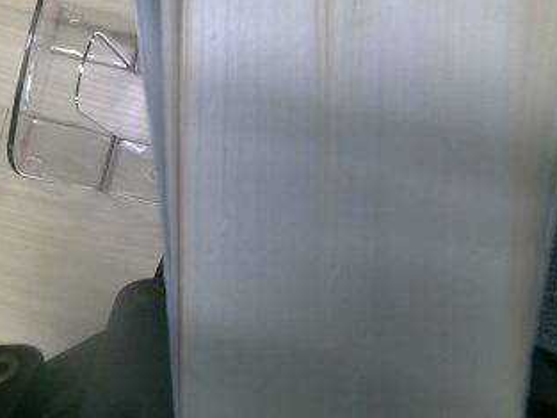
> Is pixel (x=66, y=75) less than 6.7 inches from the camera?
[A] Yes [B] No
[B] No
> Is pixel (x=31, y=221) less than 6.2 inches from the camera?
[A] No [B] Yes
[A] No
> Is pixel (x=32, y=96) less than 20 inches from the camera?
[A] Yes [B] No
[A] Yes
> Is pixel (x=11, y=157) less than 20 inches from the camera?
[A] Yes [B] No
[A] Yes
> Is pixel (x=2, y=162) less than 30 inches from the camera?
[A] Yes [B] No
[A] Yes
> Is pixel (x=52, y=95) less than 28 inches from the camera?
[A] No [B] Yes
[B] Yes
